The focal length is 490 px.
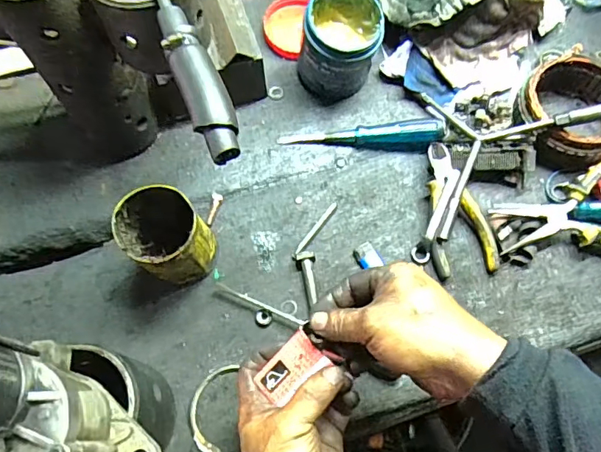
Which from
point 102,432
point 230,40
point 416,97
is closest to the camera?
point 102,432

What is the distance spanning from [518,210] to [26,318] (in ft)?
1.770

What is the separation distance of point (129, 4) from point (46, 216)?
0.938ft

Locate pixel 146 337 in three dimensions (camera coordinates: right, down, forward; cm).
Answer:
(-16.1, 11.8, 52.5)

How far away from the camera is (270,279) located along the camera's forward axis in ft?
1.790

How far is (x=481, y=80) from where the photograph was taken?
601 mm

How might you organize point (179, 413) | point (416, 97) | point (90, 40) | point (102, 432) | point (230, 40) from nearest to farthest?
1. point (102, 432)
2. point (90, 40)
3. point (179, 413)
4. point (230, 40)
5. point (416, 97)

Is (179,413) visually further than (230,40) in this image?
No

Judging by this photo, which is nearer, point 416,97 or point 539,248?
point 539,248

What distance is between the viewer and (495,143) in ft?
1.849

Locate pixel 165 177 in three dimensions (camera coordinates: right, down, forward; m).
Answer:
(-0.157, -0.057, 0.586)

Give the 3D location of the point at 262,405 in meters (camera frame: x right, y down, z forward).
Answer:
(-0.030, 0.142, 0.387)

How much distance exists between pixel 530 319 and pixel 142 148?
479 mm

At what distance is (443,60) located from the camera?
23.36 inches

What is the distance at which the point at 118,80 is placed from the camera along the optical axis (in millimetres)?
498

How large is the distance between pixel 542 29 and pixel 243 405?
576 millimetres

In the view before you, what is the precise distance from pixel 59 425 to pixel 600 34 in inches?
28.89

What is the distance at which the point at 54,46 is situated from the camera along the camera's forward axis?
446 millimetres

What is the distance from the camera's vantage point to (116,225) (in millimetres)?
456

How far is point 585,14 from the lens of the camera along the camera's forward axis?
641mm

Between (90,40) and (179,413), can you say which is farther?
(179,413)

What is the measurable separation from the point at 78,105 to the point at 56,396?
1.000ft

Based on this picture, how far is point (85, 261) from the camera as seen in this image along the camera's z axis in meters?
0.553
